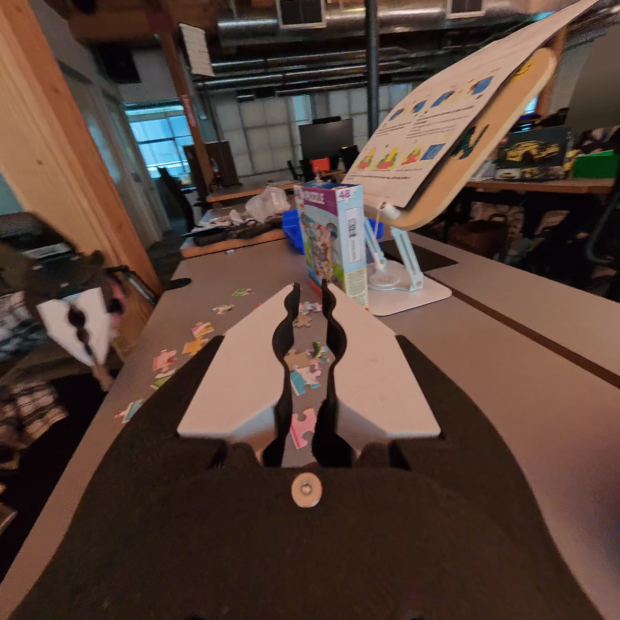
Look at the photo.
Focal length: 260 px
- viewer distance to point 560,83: 484 centimetres.
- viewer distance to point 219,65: 433 centimetres.
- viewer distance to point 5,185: 210 centimetres.
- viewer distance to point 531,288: 46 centimetres.
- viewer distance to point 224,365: 8 centimetres.
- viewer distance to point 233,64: 442 centimetres.
